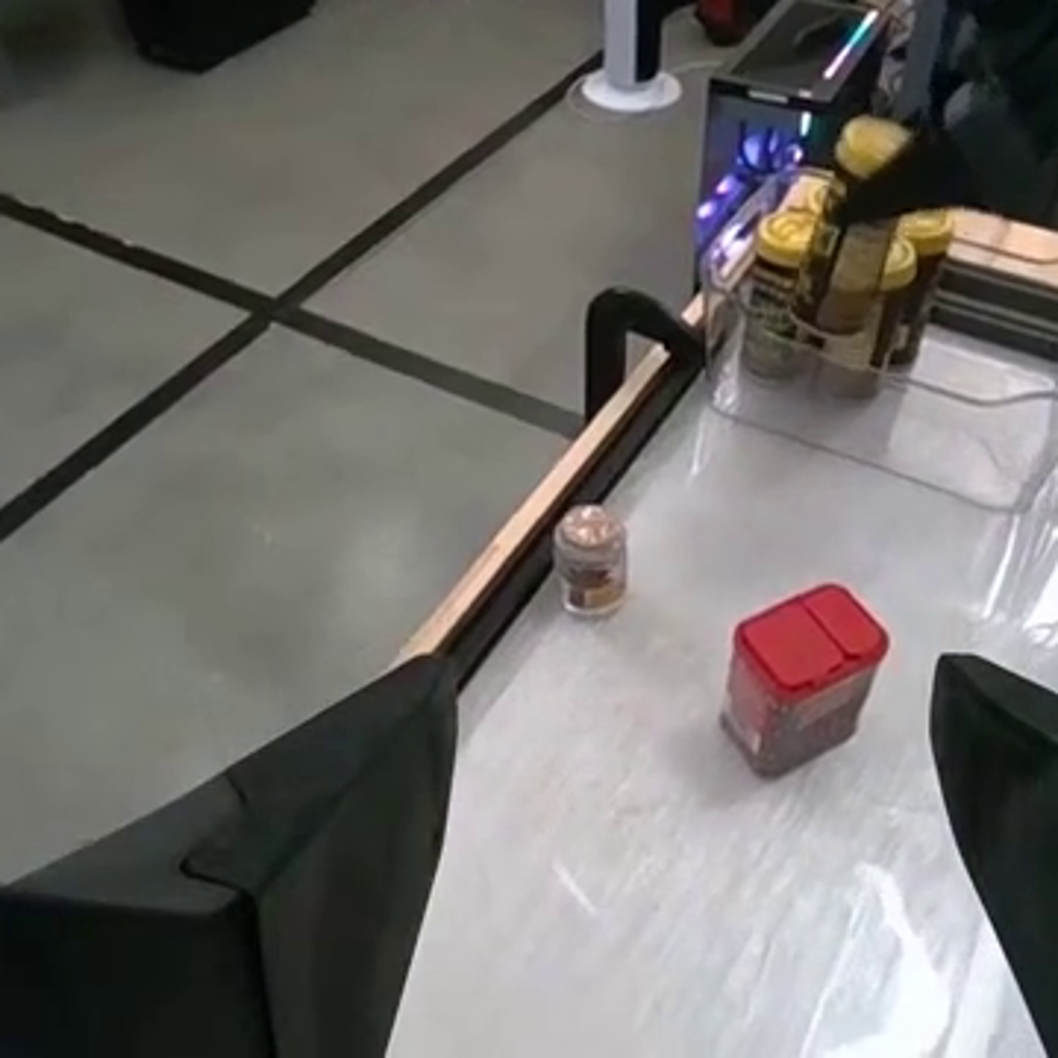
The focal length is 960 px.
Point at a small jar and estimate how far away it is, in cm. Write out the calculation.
Pixel: (592, 559)
Edge pixels: (553, 561), (627, 561)
Apparent size = 627 - 553 = 74 px
Physical size ~ 4.1 cm
Distance from the camera = focal length * physical size / apparent size = 960 * 4.1 / 74 = 53.2 cm
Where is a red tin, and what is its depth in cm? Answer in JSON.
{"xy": [803, 674], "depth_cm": 43.4}
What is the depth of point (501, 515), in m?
1.77
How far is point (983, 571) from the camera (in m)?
0.57
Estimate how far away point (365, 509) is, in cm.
178.2
